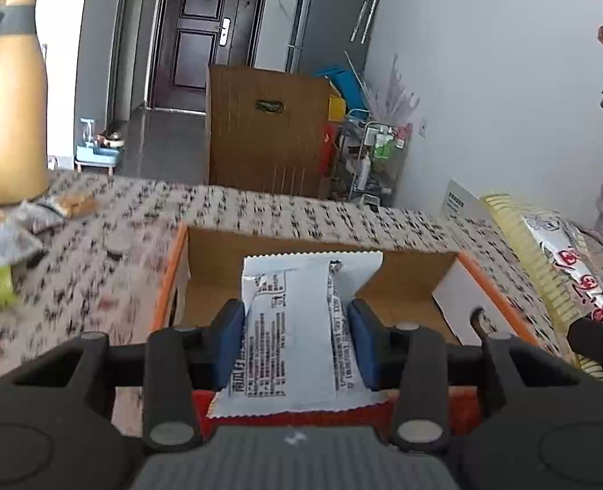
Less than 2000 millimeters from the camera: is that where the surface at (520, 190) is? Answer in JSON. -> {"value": true}
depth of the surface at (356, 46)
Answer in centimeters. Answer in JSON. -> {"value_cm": 290.6}
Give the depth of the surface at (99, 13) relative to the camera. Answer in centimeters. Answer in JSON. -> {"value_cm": 243.5}
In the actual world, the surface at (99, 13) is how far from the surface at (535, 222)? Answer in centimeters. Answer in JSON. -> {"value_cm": 315.1}
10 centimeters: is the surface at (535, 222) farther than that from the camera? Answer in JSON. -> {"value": true}
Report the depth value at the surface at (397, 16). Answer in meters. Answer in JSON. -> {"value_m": 2.398}
